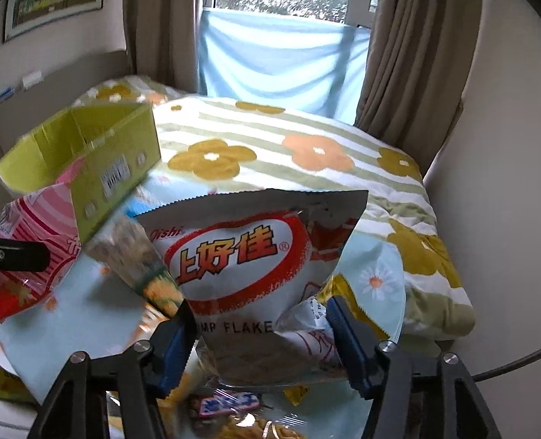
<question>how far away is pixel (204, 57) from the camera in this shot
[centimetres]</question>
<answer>129.8 cm or so.</answer>
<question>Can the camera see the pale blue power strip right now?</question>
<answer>No</answer>
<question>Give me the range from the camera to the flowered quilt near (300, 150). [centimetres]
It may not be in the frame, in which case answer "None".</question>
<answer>Approximately 87.0 cm.</answer>
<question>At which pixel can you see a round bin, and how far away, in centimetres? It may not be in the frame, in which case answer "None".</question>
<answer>None</answer>
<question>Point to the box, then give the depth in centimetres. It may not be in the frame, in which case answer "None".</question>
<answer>(109, 162), 27.0 cm</answer>
